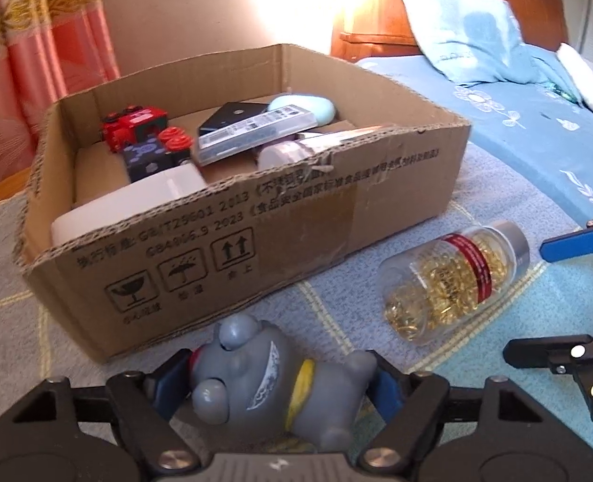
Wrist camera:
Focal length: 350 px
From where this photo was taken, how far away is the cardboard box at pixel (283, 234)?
As far as I can tell, the cardboard box at pixel (283, 234) is 0.164m from the camera.
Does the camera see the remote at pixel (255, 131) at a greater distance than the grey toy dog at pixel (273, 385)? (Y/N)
Y
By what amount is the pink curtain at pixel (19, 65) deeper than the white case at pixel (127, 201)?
The extra depth of the pink curtain at pixel (19, 65) over the white case at pixel (127, 201) is 0.129m.
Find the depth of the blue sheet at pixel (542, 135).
The blue sheet at pixel (542, 135) appears at a camera distance of 0.681m.
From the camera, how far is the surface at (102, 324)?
As far as I can tell, the surface at (102, 324) is 0.134m from the camera.
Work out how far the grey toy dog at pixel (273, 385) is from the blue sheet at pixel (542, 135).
Between the grey toy dog at pixel (273, 385) and the blue sheet at pixel (542, 135), the distance is 0.895m.
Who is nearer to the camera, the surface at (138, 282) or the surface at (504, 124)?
Comparing the surface at (138, 282) with the surface at (504, 124), the nearer to the camera is the surface at (138, 282).
